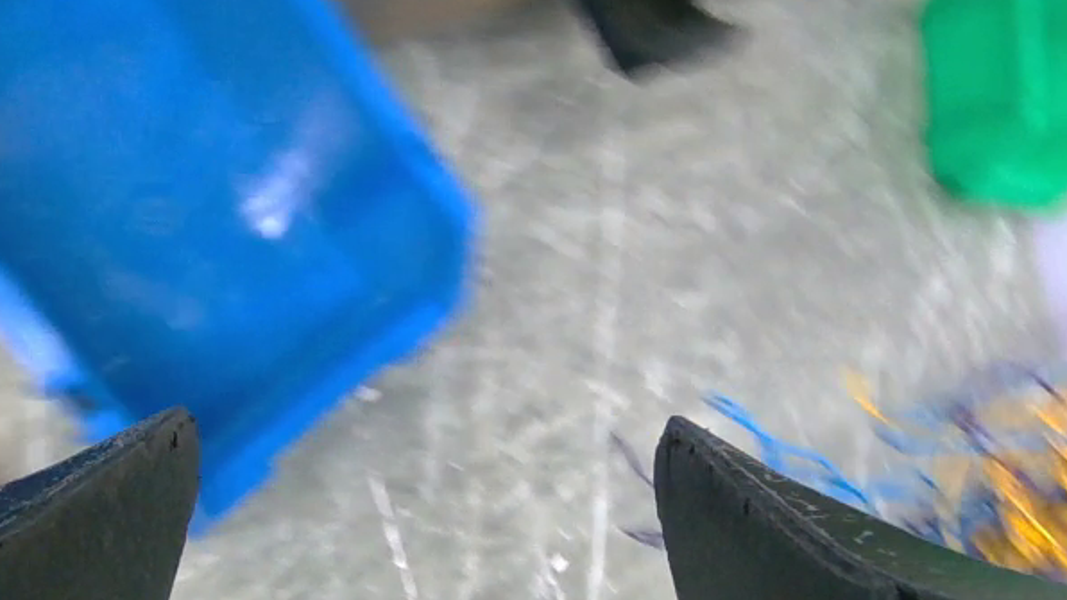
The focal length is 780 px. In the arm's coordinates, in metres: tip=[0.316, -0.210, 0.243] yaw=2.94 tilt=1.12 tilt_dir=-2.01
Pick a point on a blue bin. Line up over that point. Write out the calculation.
Blue bin: pixel (83, 67)
Going straight down, the gripper lands at: (245, 446)
Gap right in the image ≈ -0.072 m
Gap up in the image ≈ 0.162 m
Image right, in the arm's axes = (cos(yaw), sin(yaw)) = (cos(2.94), sin(2.94)) = (-0.980, 0.200)
Image up, in the arm's axes = (-sin(yaw), cos(yaw)) = (-0.200, -0.980)
Move = gap right × image right + gap up × image up = -0.072 × (-0.980, 0.200) + 0.162 × (-0.200, -0.980) = (0.038, -0.173) m
Target = tip + move = (0.316, -0.210) + (0.038, -0.173) = (0.354, -0.383) m
Length of the move = √(0.038² + (-0.173)²) = 0.177 m
Lined up already (within 0.02 m)? 0.177 ≥ 0.02, so no
